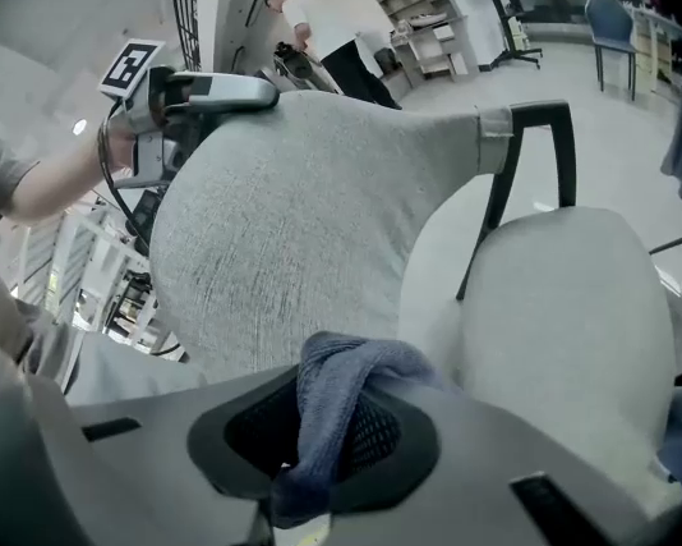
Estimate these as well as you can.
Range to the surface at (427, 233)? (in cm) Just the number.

90.2

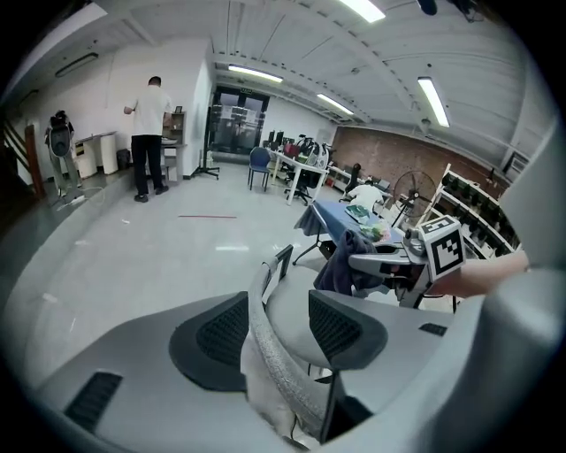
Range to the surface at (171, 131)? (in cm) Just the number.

162.1

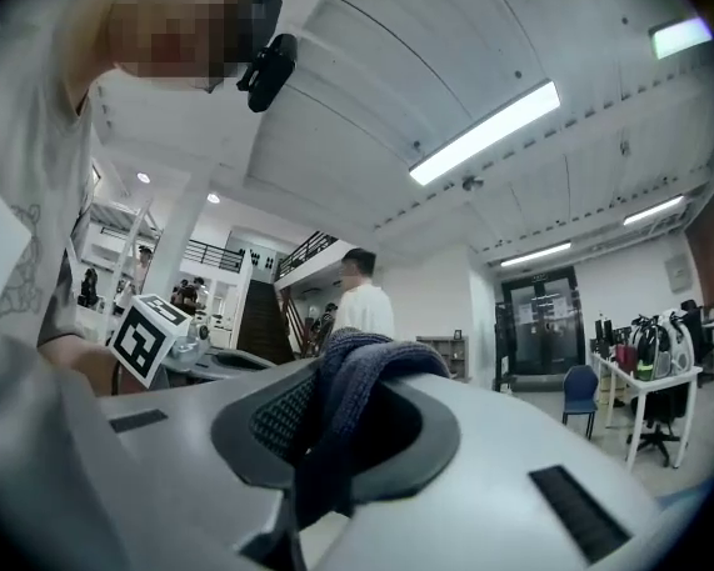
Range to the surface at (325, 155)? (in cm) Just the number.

157.6

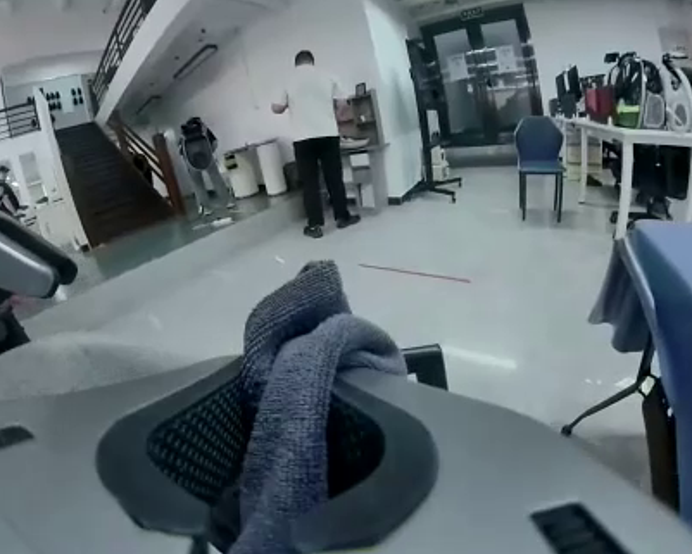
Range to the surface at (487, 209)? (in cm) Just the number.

236.0

